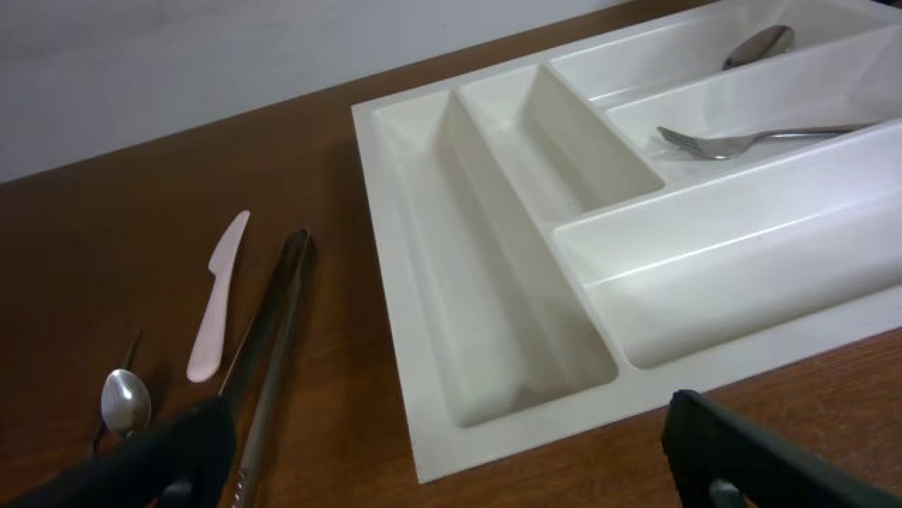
**Whether the white plastic knife at pixel 219,305 is to the gripper's right. Return JSON.**
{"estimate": false}

**How far do I shift left or right to line up with the small spoon at pixel 126,400 in centimeters? Return JSON. Positive means right.**
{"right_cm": -18.7}

**Report the distance the white plastic knife at pixel 219,305 lies ahead of the fingertips along the gripper's heading. (Unit: centimeters) Return JSON.**
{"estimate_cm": 20.5}

